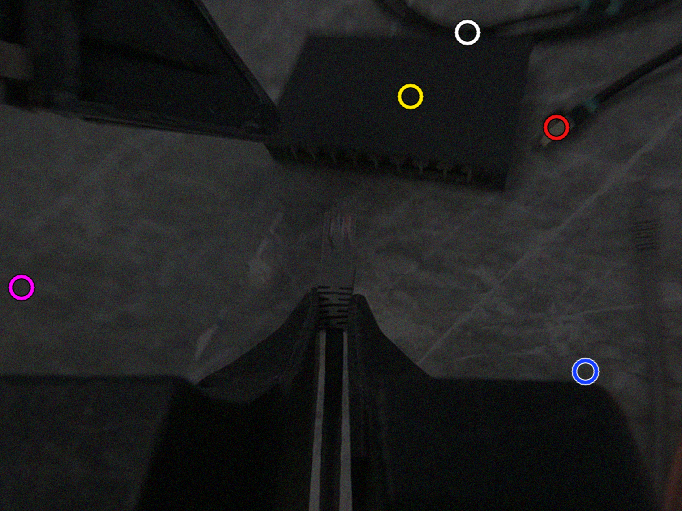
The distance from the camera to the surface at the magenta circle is 310 millimeters.
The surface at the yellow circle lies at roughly 269 millimeters from the camera.
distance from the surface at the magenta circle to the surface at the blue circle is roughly 378 millimeters
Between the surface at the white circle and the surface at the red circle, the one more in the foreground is the surface at the red circle.
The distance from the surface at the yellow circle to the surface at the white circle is 88 millimeters.
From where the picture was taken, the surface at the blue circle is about 205 millimeters away.
